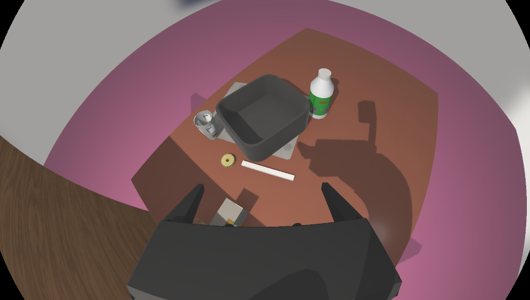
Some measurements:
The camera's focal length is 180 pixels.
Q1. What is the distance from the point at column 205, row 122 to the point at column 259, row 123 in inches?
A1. 5.8 inches

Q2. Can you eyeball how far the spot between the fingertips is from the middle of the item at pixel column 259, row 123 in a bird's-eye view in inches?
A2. 9.8 inches

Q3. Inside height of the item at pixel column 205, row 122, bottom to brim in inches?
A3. 3.0 inches

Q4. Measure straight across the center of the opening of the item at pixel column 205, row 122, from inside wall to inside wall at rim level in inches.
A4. 1.9 inches

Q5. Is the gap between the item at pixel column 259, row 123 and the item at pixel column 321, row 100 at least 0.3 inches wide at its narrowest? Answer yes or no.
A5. yes

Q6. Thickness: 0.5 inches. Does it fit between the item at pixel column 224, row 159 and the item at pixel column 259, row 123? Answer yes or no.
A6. yes

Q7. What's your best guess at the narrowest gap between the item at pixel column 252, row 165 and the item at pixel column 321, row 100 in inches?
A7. 7.1 inches

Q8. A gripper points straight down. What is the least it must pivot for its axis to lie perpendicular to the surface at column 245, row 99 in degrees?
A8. 90 deg

